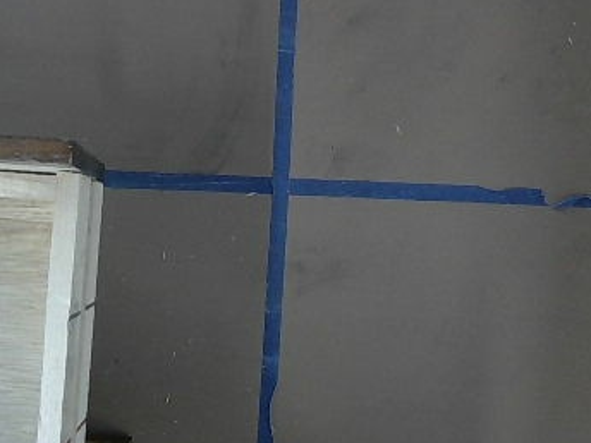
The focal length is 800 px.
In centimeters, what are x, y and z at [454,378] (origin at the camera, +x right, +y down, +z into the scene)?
(9.3, 9.3, 48.0)

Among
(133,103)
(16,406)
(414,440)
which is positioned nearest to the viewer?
(16,406)

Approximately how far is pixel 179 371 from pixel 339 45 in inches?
8.25

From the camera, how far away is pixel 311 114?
45.9 centimetres

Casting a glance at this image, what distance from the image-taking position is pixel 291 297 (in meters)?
0.467

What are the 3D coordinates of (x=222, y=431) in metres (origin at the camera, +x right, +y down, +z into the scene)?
(-0.043, 0.125, 0.470)

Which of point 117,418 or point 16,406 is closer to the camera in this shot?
point 16,406

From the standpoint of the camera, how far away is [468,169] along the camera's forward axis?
1.541 ft

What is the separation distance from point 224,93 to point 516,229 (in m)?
0.186

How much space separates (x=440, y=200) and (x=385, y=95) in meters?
0.068

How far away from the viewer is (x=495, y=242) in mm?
475

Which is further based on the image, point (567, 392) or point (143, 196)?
point (567, 392)

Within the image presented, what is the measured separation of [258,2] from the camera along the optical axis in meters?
0.451

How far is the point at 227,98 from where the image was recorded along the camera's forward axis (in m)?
0.454

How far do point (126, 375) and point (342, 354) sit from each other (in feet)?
0.421

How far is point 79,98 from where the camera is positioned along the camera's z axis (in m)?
0.447

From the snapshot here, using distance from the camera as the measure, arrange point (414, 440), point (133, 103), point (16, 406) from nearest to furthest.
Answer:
point (16, 406)
point (133, 103)
point (414, 440)

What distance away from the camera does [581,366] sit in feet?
1.594

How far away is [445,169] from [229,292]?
143 millimetres

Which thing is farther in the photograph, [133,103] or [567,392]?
[567,392]

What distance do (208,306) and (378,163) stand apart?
5.04 inches

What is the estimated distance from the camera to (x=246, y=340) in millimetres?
467

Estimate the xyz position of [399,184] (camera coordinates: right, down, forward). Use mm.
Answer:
(59, -21, 467)
